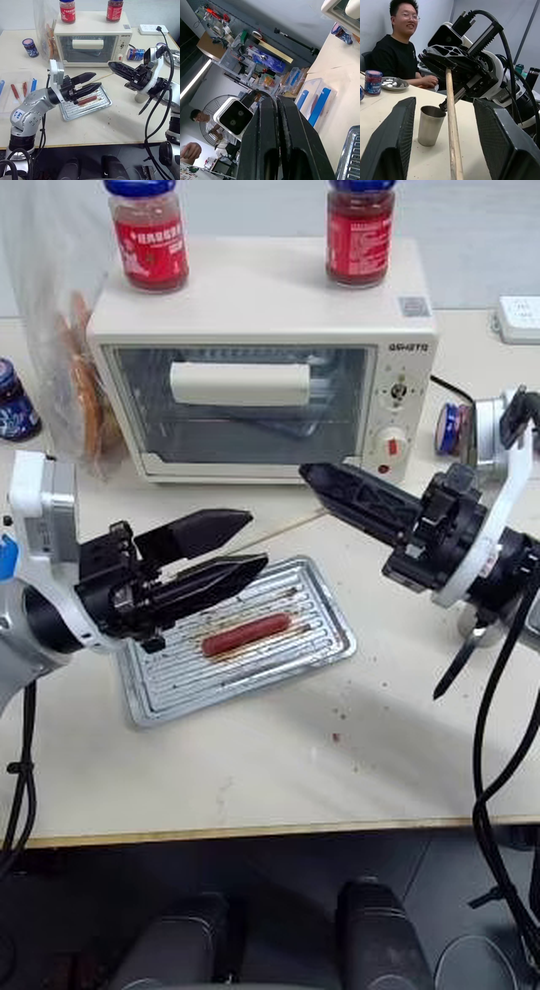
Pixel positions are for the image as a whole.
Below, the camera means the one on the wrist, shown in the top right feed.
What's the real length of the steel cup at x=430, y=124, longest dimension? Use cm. about 9.7 centimeters
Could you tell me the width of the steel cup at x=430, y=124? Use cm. about 4.9 centimeters
